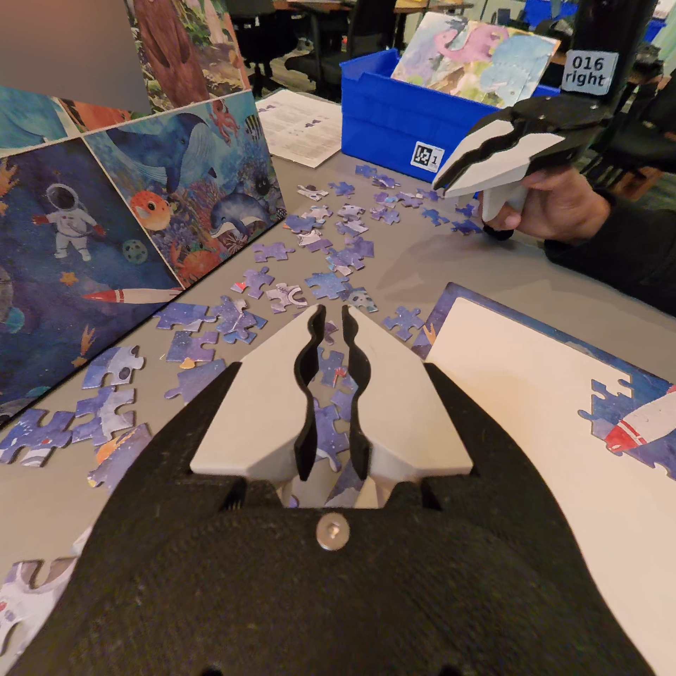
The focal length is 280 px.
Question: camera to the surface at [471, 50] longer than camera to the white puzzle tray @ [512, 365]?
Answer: Yes

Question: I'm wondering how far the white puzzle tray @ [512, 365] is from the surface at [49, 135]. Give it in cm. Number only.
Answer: 34.0

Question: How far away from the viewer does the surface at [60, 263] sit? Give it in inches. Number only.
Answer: 6.7

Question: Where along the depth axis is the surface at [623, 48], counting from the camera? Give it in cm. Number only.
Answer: 20.8

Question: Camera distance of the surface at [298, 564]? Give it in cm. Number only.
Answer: 4.6

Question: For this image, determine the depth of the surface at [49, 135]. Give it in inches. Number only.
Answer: 6.1

